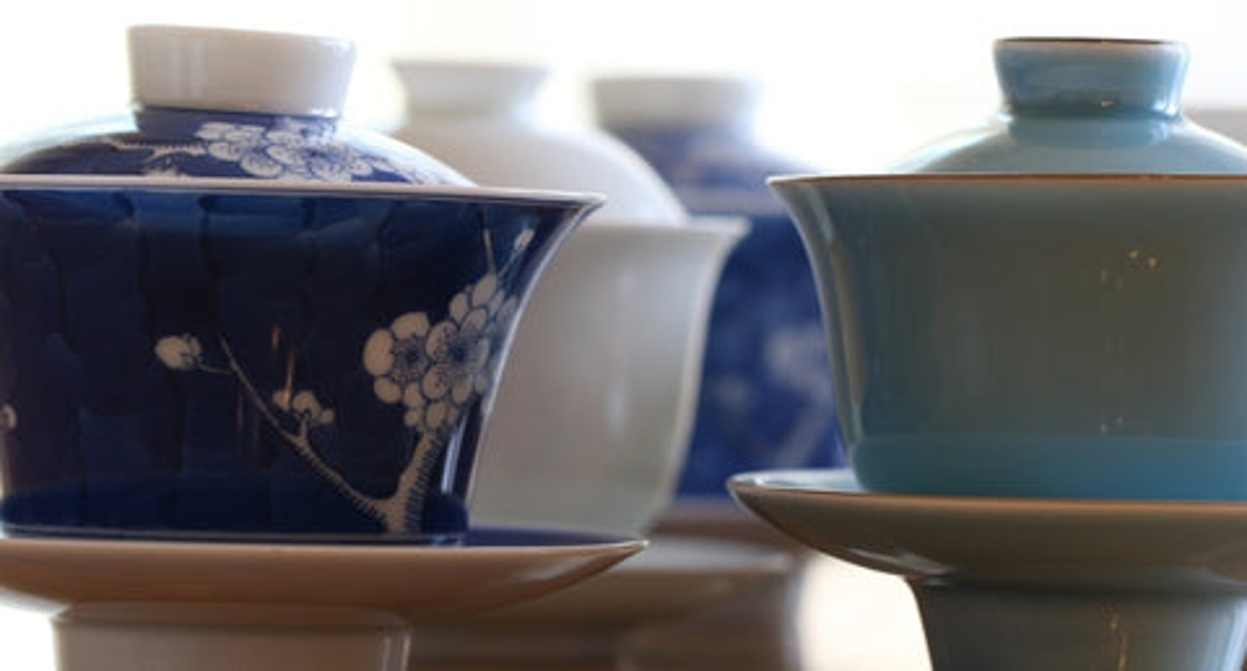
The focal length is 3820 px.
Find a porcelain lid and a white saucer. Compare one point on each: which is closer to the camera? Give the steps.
Porcelain lid: at (240, 71), depth: about 52.4 cm
White saucer: at (648, 586), depth: about 65.9 cm
Depths: 52.4 < 65.9
Closer to the camera: porcelain lid
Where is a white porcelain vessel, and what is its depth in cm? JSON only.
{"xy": [583, 308], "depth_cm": 67.4}
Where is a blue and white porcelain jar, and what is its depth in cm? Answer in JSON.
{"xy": [749, 289], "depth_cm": 81.4}
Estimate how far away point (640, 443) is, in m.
0.68
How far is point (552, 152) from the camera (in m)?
0.68
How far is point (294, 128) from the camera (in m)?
0.53
